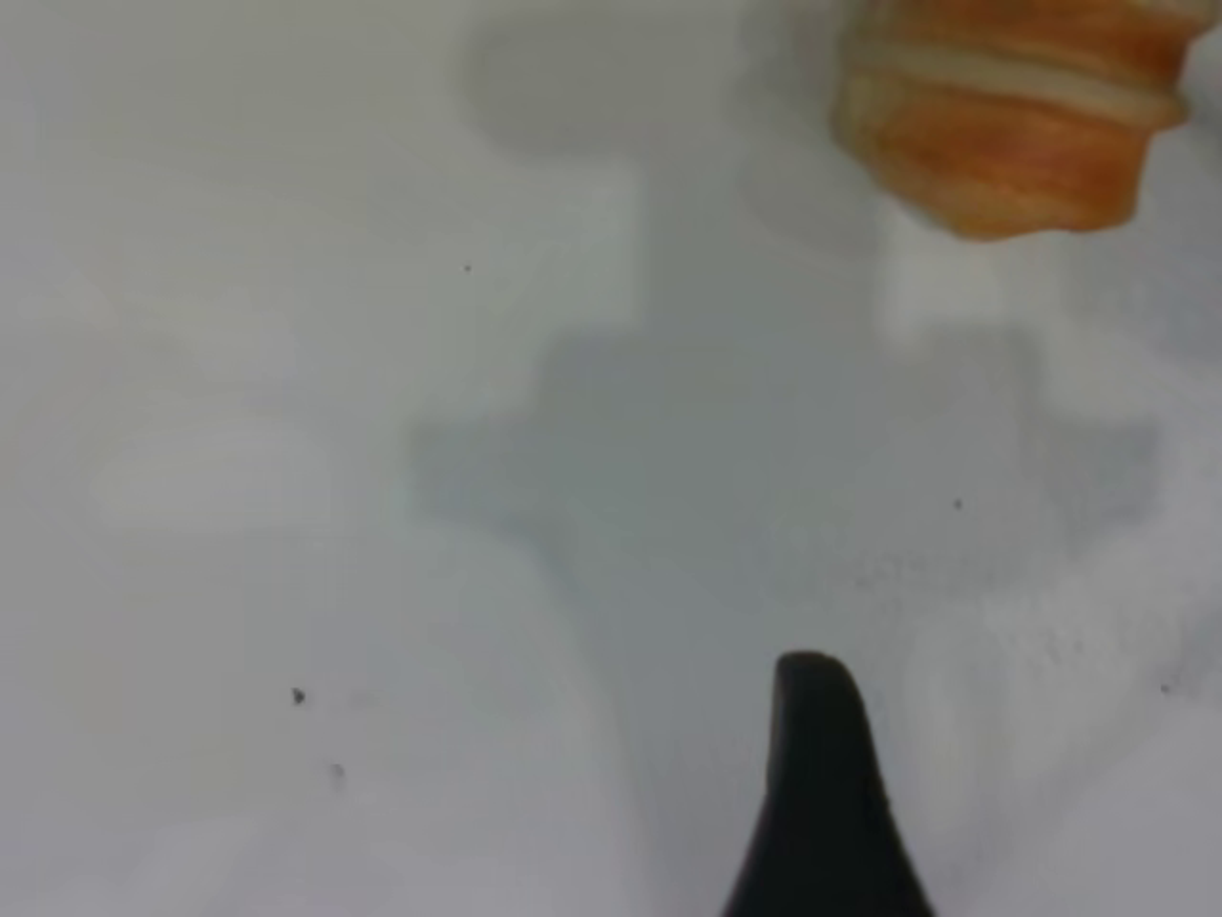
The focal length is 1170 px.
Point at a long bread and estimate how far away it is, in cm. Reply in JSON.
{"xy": [1003, 125], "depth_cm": 19.7}
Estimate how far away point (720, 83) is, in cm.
23.3
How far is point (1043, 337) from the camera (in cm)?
24.2
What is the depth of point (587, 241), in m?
0.24
